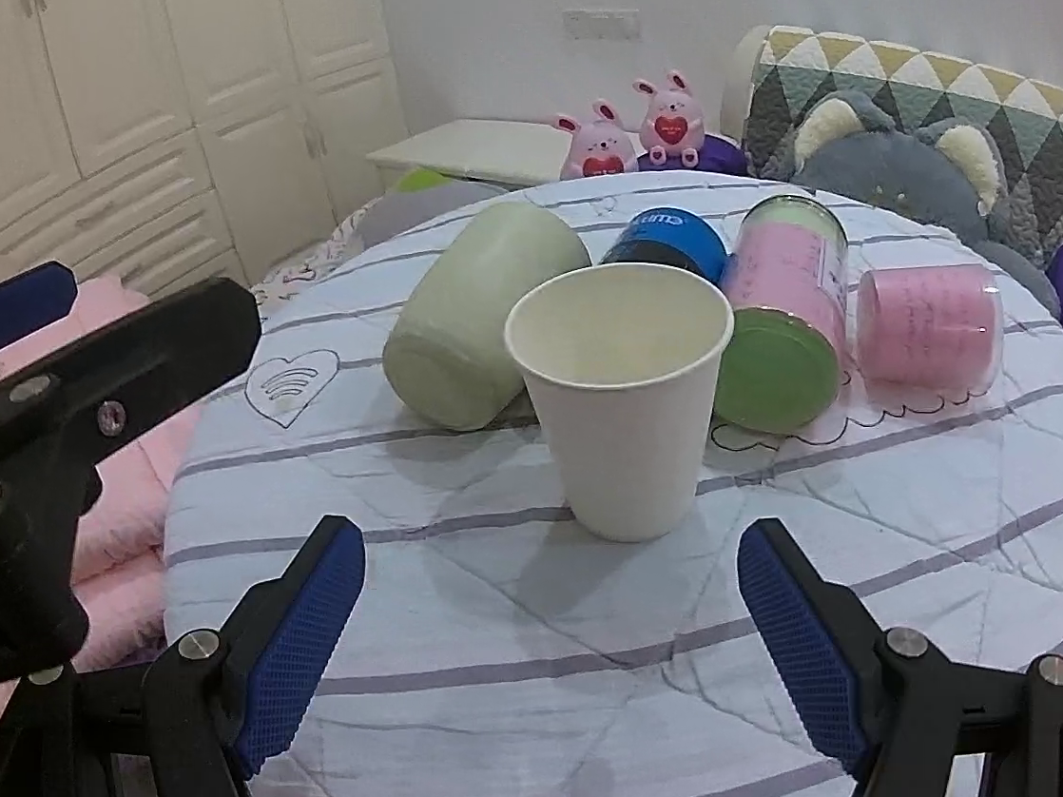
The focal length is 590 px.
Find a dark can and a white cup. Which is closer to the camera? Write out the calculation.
Dark can: pixel (662, 235), depth ~ 28.6 cm
White cup: pixel (614, 346), depth ~ 21.6 cm
Comparison: 21.6 < 28.6
Answer: white cup
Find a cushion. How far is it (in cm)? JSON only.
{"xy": [799, 59], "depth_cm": 91.9}
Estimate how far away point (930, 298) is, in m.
0.23
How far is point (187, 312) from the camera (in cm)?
8.3
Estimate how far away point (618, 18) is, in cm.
126.4
